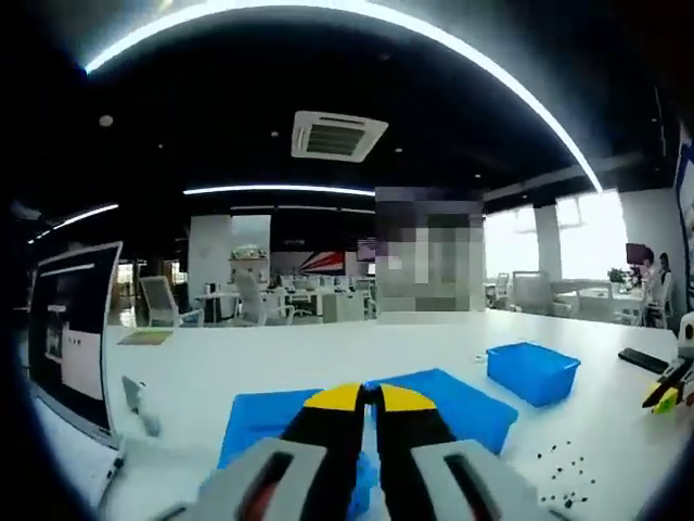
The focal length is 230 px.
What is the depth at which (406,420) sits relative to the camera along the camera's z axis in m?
0.072

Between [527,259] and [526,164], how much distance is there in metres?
2.260

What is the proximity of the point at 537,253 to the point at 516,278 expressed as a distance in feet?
10.019

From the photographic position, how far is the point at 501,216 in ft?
15.243

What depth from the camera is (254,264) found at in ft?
11.701

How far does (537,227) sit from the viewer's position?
150.91 inches

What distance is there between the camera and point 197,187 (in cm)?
284.6

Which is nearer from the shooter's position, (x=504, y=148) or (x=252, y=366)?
(x=252, y=366)

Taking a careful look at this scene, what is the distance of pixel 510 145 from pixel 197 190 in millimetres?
4897

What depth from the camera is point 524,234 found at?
13.549 feet

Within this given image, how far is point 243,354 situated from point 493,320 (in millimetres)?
961

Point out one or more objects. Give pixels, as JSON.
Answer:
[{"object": "laptop screen", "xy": [71, 337]}]

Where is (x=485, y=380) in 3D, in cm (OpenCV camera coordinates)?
(23.3, 18.8, 36.3)

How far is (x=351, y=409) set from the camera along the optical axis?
8.0 centimetres

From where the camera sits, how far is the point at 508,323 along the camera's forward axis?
78.5cm

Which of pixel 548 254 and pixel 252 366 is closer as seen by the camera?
pixel 252 366

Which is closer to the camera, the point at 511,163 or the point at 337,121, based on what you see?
the point at 337,121

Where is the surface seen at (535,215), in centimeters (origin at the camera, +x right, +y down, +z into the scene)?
(380.2, -147.5, 384.2)
